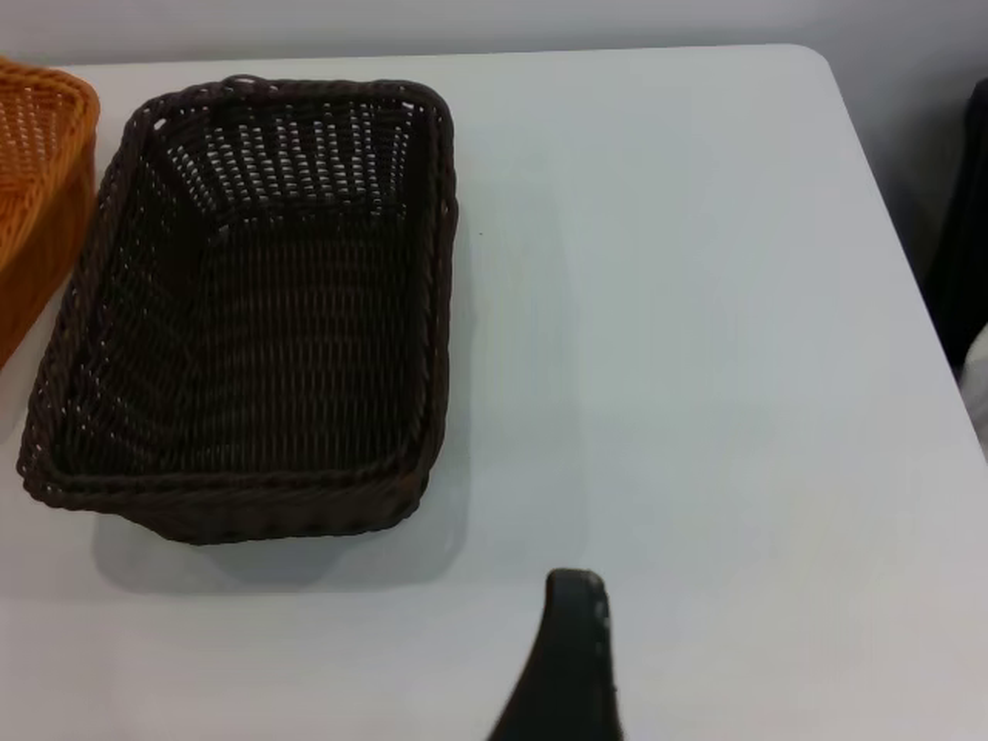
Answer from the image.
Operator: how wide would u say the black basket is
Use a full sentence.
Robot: The black basket is roughly 200 mm across.
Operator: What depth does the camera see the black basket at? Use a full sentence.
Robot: The picture puts the black basket at a depth of 582 mm.
